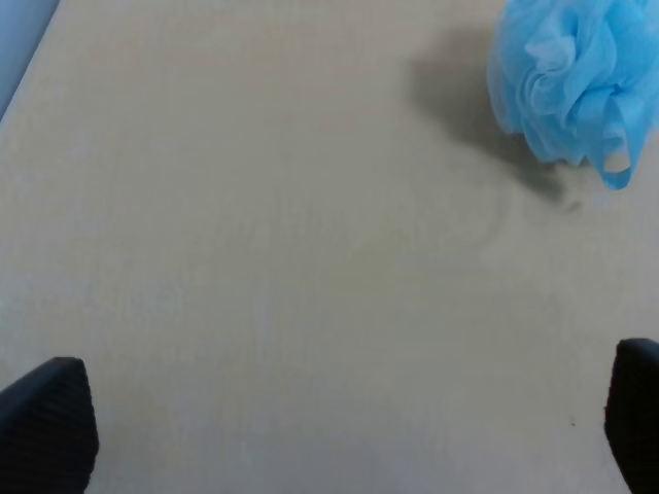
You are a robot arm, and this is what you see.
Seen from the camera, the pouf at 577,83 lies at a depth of 393 millimeters.
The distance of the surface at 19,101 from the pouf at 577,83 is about 403 millimeters.
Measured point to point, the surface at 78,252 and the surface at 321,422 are 195 millimeters apart.
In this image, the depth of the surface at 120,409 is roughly 361 millimeters.
